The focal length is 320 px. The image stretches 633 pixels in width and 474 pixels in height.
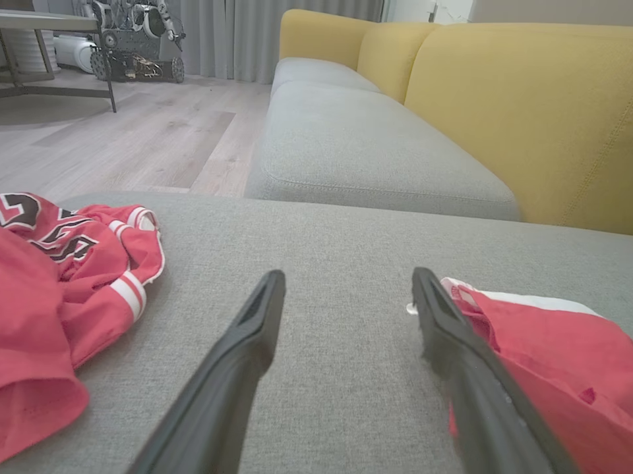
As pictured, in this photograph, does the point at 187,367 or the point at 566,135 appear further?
the point at 566,135

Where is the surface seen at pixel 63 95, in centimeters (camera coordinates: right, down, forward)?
(-159.4, -89.4, 214.5)

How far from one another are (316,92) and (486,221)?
3.021ft

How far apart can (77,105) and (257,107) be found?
3.655 feet

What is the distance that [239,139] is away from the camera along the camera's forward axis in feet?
5.997

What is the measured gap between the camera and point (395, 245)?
0.339 m

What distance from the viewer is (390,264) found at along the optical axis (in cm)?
30.5

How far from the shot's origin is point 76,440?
0.164 meters

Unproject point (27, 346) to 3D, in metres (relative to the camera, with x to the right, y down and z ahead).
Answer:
(-0.156, 0.059, 0.178)

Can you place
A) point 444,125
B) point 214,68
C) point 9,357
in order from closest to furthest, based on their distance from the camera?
point 9,357
point 444,125
point 214,68

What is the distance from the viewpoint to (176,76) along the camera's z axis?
2936 mm

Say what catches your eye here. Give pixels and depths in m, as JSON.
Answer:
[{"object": "garment", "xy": [571, 368], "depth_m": 0.160}]

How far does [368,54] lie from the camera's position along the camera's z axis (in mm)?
2262

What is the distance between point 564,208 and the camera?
1.976ft

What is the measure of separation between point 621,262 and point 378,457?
0.409 metres

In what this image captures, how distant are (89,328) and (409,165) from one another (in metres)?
0.587

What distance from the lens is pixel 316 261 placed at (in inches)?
11.91

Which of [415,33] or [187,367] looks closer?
[187,367]
